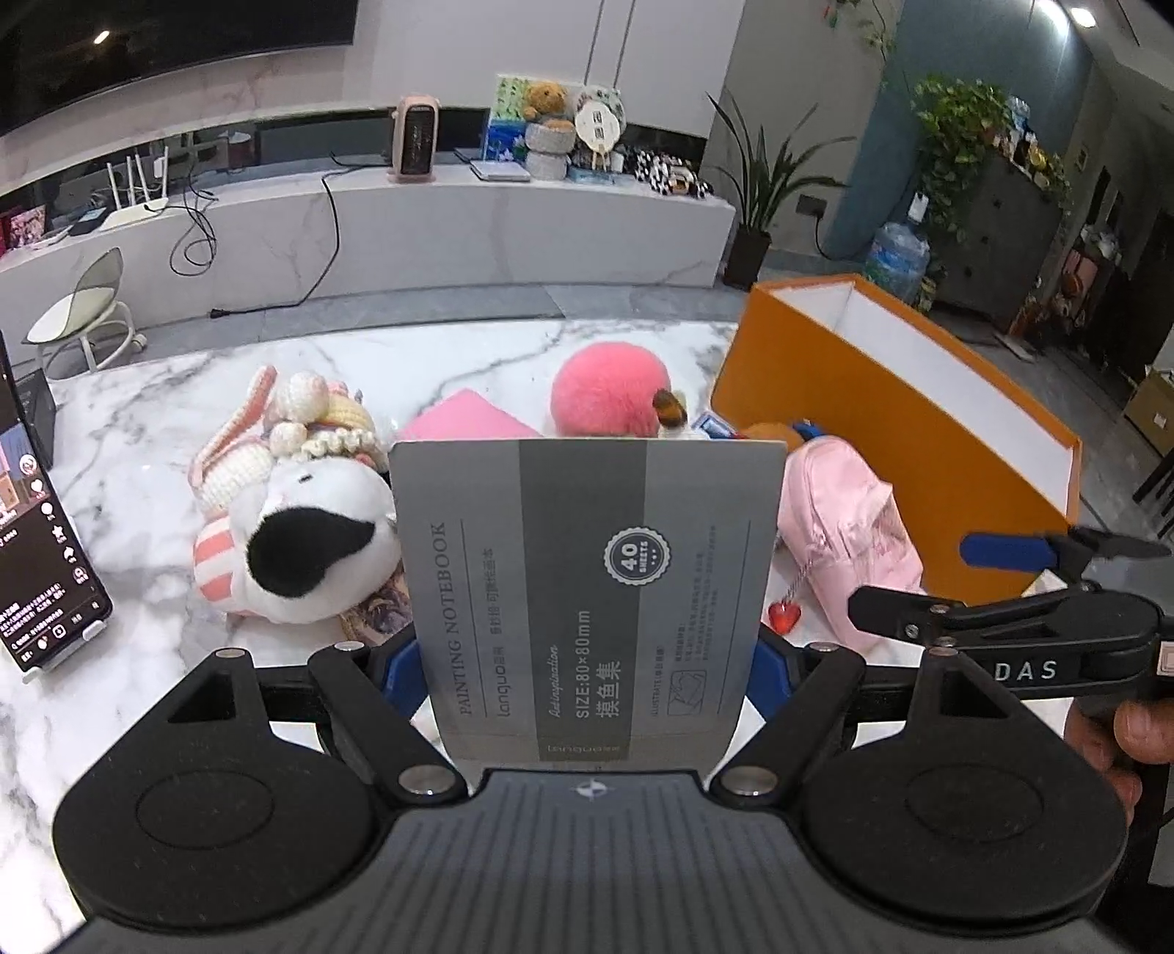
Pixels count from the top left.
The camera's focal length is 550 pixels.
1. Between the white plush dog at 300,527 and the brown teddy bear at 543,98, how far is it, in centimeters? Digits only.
155.0
